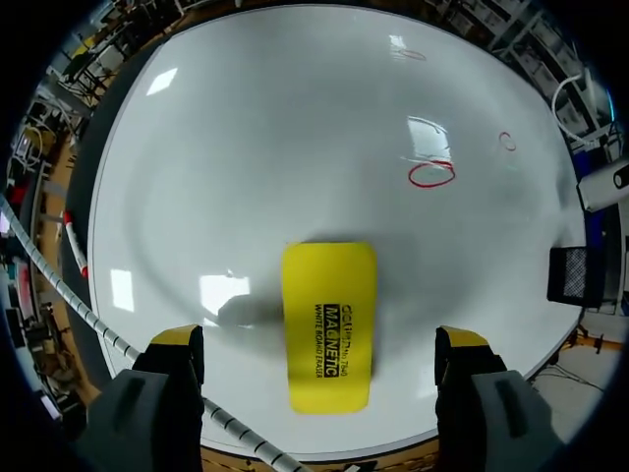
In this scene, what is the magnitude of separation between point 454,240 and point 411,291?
0.176ft

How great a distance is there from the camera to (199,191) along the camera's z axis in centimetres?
13.2

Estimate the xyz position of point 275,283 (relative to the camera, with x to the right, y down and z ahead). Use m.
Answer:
(-0.028, 0.027, 0.128)

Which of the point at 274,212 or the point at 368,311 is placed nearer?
the point at 368,311

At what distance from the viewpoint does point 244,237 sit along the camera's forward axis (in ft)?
0.427

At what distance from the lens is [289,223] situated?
132mm

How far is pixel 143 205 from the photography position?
12.9 centimetres

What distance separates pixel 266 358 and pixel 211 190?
0.410ft

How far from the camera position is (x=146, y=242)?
127 mm

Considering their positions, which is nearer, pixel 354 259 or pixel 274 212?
pixel 354 259

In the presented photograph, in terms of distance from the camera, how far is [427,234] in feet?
0.442

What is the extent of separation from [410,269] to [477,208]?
8.7 centimetres

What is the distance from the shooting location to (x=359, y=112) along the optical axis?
141mm

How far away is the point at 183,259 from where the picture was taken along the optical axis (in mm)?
127

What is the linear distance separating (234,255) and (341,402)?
0.117 meters

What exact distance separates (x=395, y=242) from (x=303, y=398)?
117 millimetres

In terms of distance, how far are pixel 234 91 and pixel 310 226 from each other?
14.4 cm

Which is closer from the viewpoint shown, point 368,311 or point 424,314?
point 368,311

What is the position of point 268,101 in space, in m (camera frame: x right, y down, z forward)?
(-0.042, -0.114, 0.140)

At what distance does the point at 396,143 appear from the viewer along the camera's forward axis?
0.458ft

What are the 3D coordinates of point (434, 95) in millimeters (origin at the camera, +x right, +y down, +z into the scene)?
(116, -146, 147)
